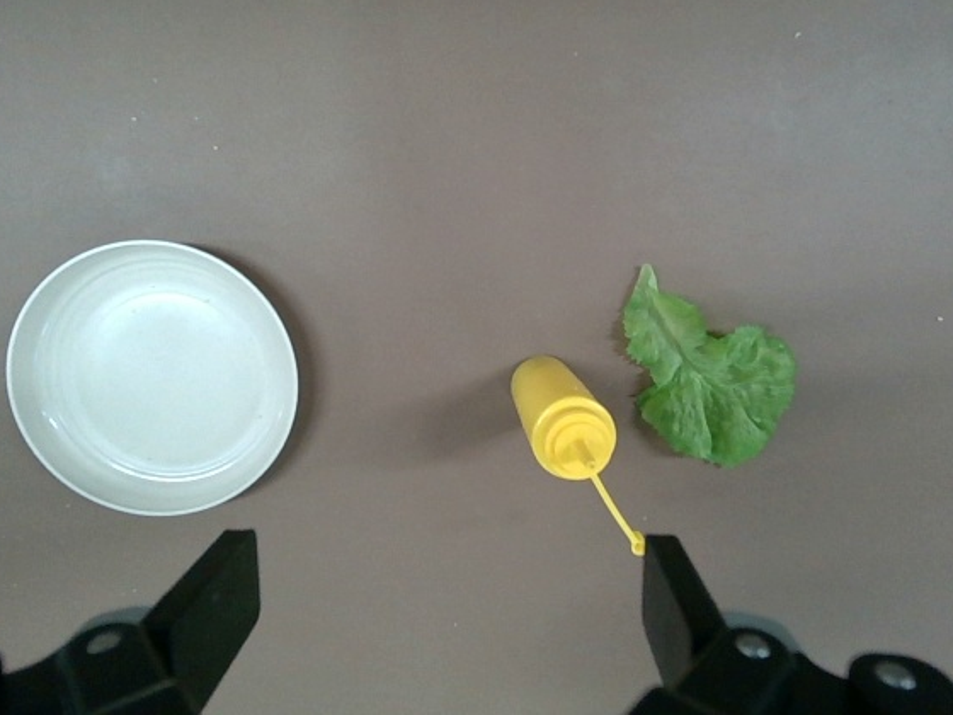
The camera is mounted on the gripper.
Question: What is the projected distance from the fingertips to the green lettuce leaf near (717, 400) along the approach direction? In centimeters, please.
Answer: The green lettuce leaf near (717, 400) is 33 centimetres ahead.

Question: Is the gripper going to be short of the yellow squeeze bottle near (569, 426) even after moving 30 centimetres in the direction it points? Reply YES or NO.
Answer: NO

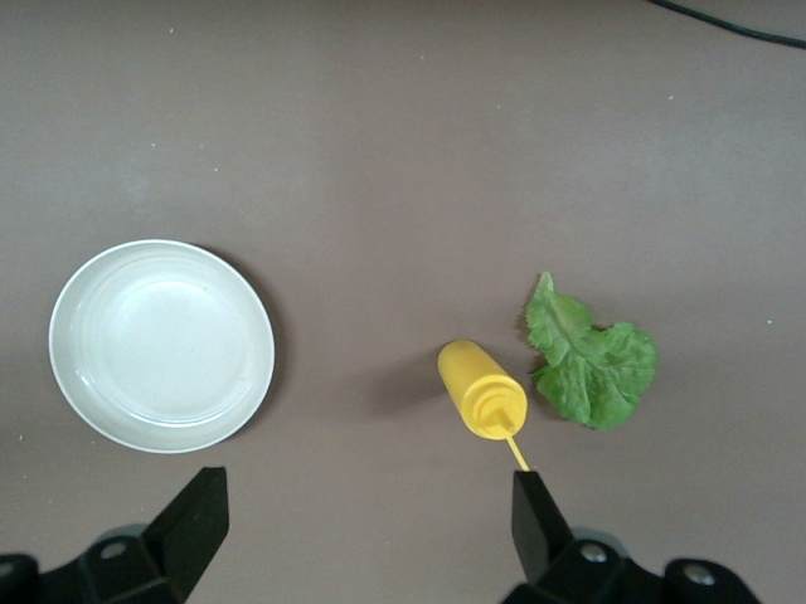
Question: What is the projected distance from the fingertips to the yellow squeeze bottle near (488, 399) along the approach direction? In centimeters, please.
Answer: The yellow squeeze bottle near (488, 399) is 17 centimetres ahead.

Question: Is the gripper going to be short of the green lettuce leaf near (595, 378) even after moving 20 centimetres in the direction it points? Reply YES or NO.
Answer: YES

